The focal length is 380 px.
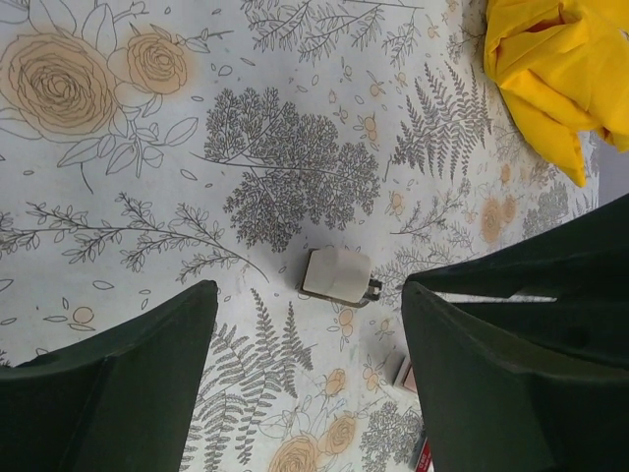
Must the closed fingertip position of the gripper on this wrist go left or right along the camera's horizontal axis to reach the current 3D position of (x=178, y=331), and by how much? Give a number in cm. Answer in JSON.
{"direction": "left", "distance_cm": 3.6}

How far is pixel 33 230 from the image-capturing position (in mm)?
146

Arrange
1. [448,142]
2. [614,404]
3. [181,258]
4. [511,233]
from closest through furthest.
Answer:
1. [614,404]
2. [181,258]
3. [448,142]
4. [511,233]

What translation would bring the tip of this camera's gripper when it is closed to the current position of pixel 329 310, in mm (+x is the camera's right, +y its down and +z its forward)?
(12, 27, 100)

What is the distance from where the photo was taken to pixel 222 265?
0.198 m

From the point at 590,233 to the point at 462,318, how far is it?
0.078m

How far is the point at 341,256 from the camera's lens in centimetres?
16.6

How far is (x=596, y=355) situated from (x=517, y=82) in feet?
0.944

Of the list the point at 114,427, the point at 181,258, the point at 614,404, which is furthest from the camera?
the point at 181,258

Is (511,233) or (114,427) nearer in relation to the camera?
(114,427)

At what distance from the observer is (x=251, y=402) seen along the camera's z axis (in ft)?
0.703

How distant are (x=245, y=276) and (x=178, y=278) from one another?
36 millimetres

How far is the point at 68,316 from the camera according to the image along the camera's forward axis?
0.155 m

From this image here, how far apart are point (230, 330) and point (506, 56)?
12.24 inches

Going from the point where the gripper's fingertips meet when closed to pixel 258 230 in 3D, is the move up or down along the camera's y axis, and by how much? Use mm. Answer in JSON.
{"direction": "up", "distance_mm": 24}

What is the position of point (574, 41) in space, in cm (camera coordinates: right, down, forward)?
(19.7, -15.2, 28.8)

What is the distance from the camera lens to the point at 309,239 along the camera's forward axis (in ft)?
0.768

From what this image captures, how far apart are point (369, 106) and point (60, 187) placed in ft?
0.623

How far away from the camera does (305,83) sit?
0.225 metres

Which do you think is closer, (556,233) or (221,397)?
(556,233)

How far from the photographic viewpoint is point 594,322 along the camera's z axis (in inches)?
5.18

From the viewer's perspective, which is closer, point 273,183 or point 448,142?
point 273,183

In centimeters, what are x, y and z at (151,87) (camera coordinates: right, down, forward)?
(-7.4, -6.9, 17.0)

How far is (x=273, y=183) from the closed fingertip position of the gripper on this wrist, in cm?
8.6

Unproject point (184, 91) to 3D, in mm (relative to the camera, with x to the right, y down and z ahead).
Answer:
(-63, -70, 180)

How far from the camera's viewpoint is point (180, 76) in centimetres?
17.8

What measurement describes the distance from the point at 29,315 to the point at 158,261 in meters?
0.052
